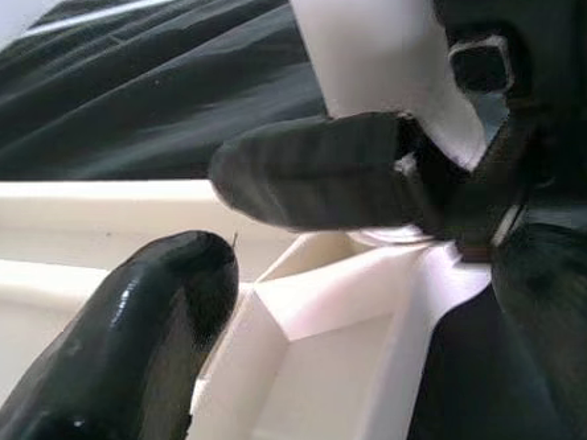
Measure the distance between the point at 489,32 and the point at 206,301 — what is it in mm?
70

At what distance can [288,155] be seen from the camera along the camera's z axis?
114 millimetres

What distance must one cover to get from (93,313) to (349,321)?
0.127 metres

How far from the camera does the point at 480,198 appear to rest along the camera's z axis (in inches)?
4.04

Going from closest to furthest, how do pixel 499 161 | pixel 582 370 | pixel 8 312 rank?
pixel 582 370 < pixel 499 161 < pixel 8 312

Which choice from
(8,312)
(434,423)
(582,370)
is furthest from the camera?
(8,312)

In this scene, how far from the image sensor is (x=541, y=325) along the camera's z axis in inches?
3.16

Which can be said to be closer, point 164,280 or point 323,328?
point 164,280

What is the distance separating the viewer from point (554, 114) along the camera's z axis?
0.097 metres

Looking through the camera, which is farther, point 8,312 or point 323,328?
point 8,312

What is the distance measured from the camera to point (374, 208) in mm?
106

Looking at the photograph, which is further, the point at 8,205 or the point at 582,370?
the point at 8,205

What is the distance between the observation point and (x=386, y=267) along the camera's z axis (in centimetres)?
16.9

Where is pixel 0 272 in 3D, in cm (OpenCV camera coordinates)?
(-13.3, 2.4, 25.4)

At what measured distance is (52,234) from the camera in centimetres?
30.2

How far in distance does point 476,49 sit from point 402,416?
0.105m

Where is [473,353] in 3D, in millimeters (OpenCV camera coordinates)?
(57, 42, 166)

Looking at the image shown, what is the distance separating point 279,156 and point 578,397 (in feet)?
0.234

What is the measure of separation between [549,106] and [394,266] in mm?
81

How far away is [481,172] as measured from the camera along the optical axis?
105mm

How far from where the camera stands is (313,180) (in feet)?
0.360

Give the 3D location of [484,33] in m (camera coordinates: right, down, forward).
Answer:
(0.036, -0.035, 0.099)
